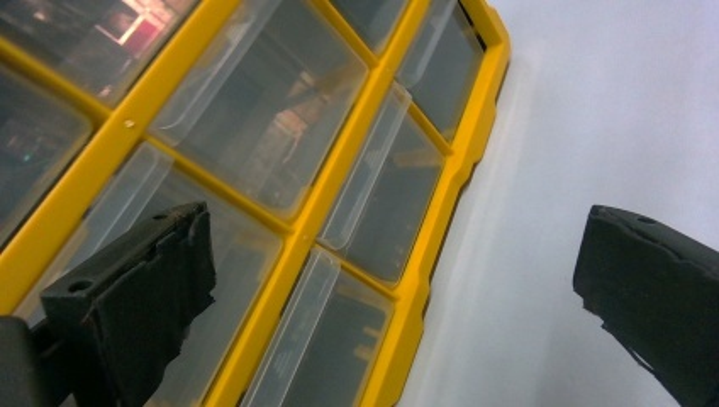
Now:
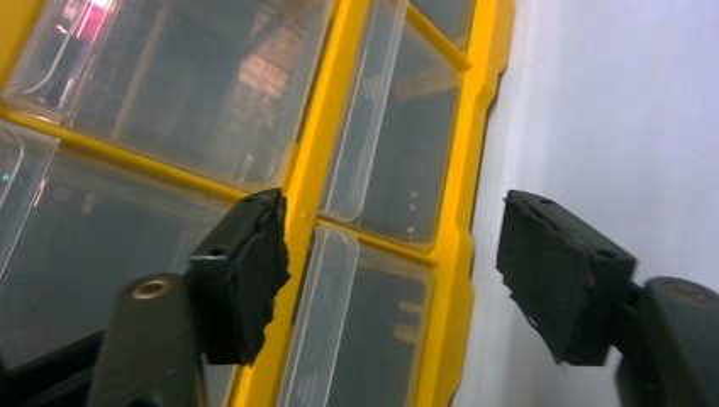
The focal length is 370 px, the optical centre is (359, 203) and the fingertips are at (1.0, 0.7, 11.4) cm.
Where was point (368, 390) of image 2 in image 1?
[324, 389]
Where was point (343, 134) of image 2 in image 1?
[345, 186]
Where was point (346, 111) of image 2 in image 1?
[351, 170]
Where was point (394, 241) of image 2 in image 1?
[369, 274]
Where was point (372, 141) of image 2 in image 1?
[364, 195]
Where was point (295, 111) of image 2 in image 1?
[314, 163]
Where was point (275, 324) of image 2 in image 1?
[267, 315]
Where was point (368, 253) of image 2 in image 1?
[347, 279]
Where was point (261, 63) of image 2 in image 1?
[295, 119]
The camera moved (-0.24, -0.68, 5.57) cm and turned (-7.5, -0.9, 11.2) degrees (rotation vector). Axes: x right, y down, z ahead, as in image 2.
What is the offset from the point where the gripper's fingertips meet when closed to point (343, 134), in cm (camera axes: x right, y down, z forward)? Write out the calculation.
Same point in image 1: (345, 186)
Lens distortion: small
Corrected for the turn = (345, 186) rotated by (7.5, 0.9, -11.2) degrees = (343, 140)
Disparity in y = 140 − 134 = 6 px, too small to triangulate
Depth ≈ 15.4 cm
Right of the camera = (x − centre x) × depth ÷ focal length = (343 − 359) × 15.4 ÷ 370 = -0.7 cm
Down from the camera = (y − centre y) × depth ÷ focal length = (134 − 203) × 15.4 ÷ 370 = -2.9 cm
Offset = (right, down, depth) − fingertips = (-0.7, -2.9, 15.4) − (1.0, 0.7, 11.4) = (-1.7, -3.6, 4.0) cm
Is that point where the fingertips would close? no
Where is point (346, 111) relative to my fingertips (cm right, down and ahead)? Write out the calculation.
Same point in image 1: (351, 170)
Lens distortion: small, but the parallax is too slight for a reliable depth
Depth ≈ 15.6 cm
Right of the camera = (x − centre x) × depth ÷ focal length = (346 − 359) × 15.6 ÷ 370 = -0.5 cm
Down from the camera = (y − centre y) × depth ÷ focal length = (111 − 203) × 15.6 ÷ 370 = -3.9 cm
Offset = (right, down, depth) − fingertips = (-0.5, -3.9, 15.6) − (1.0, 0.7, 11.4) = (-1.5, -4.6, 4.2) cm
Is that point where the fingertips would close? no
